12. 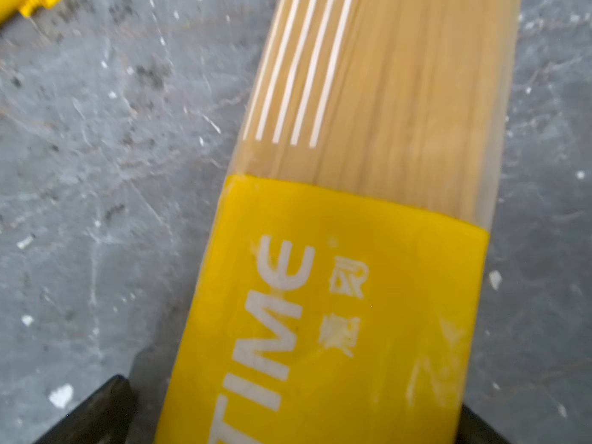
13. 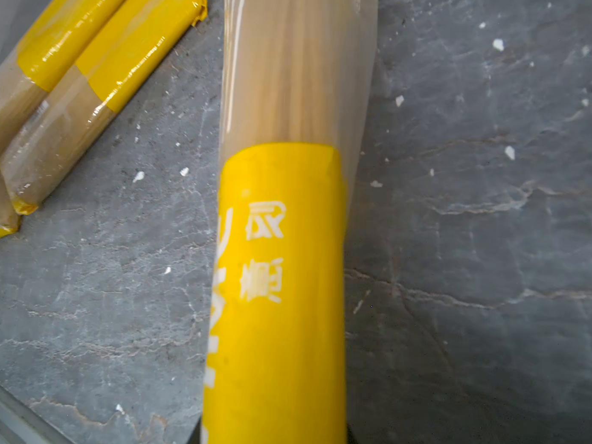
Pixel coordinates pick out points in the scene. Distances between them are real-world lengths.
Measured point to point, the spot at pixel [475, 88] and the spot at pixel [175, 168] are 20.1 cm apart.
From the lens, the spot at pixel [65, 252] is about 25.1 cm away.
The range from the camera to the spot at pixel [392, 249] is 14.8 cm.
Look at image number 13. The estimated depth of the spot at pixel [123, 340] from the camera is 19.7 cm.
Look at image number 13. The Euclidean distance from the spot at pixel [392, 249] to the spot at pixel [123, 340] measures 19.2 cm.
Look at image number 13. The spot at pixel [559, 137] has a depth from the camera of 13.5 cm.
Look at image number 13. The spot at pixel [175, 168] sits 22.2 cm from the camera.
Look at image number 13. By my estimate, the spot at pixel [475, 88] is 15.4 cm from the camera.
